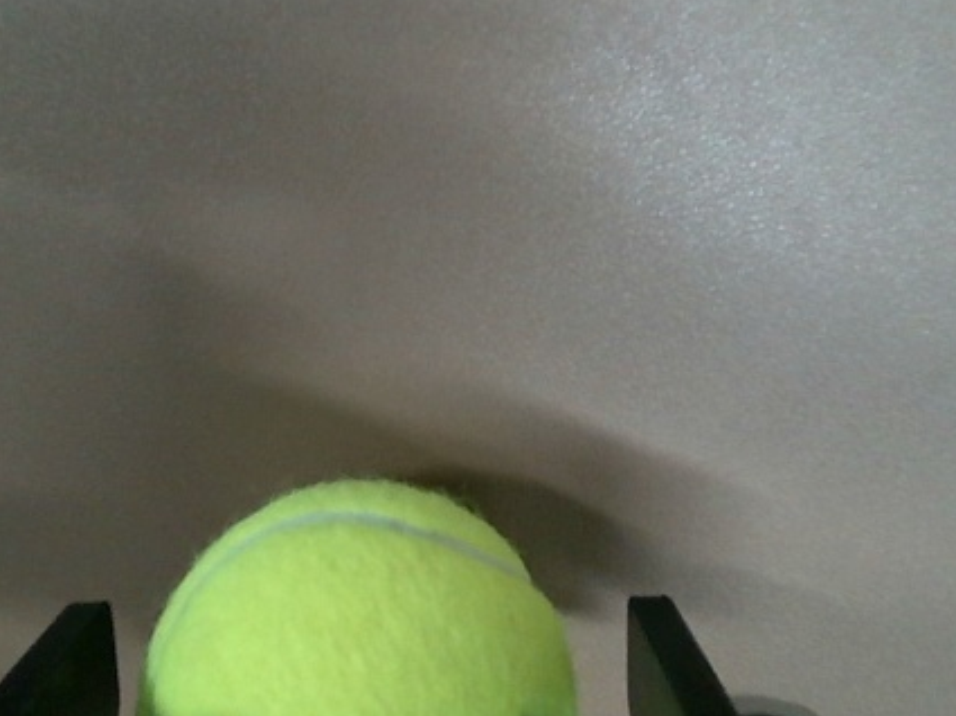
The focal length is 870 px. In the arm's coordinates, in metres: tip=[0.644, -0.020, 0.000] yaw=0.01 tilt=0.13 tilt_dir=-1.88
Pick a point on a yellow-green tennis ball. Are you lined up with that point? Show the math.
Yellow-green tennis ball: pixel (363, 678)
Spot straight below the gripper: (375, 611)
Offset right in the picture ≈ 0.003 m
Offset up in the picture ≈ 0.023 m, ignoring height (the point only appears below the landing spot because of the viewpoint)
Picture right, in the arm's axes = (cos(yaw), sin(yaw)) = (cos(0.01), sin(0.01)) = (1.000, 0.010)
Picture up, in the arm's axes = (-sin(yaw), cos(yaw)) = (-0.010, 1.000)
Move = offset right × picture right + offset up × picture up = 0.003 × (1.000, 0.010) + 0.023 × (-0.010, 1.000) = (0.003, 0.023) m
Goal = tip + move = (0.644, -0.020) + (0.003, 0.023) = (0.647, 0.003) m
Length of the move = √(0.003² + 0.023²) = 0.023 m
Lined up (within 0.02 m)? 0.023 ≥ 0.02, so no
